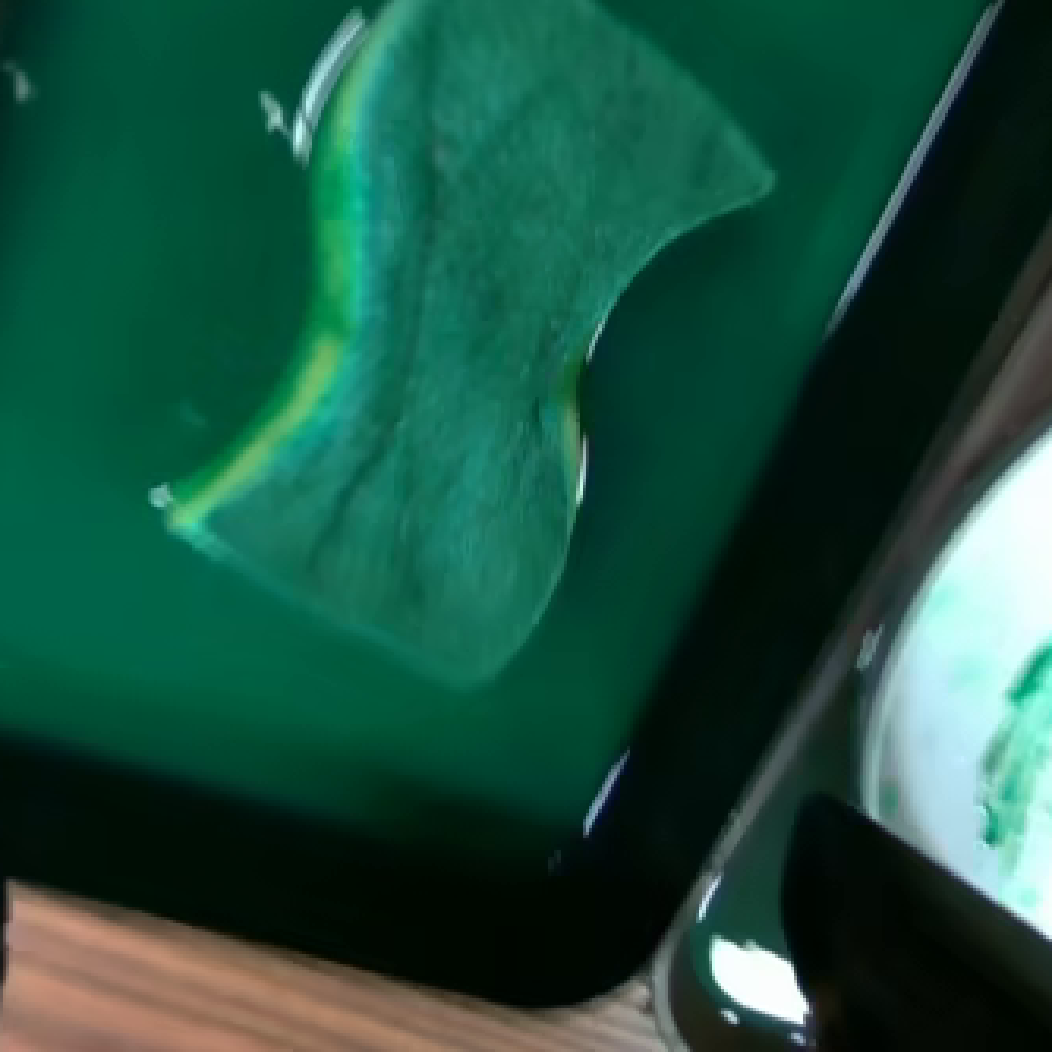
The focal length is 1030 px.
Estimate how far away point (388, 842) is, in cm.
23.3
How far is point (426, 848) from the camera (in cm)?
23.5
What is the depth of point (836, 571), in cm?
20.8
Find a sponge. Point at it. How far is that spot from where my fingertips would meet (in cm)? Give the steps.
Where the fingertips would meet: at (385, 848), depth ≈ 9.5 cm
Sponge: at (530, 152), depth ≈ 16.4 cm
Ahead = object depth - fingertip depth = 16.4 - 9.5 = 6.9 cm
Right of the fingertips ≈ 2.3 cm
Down from the fingertips ≈ -8.7 cm
Straight-line distance = √(ahead² + right² + down²) = √(6.9² + 2.3² + (-8.7)²) = 11.3 cm
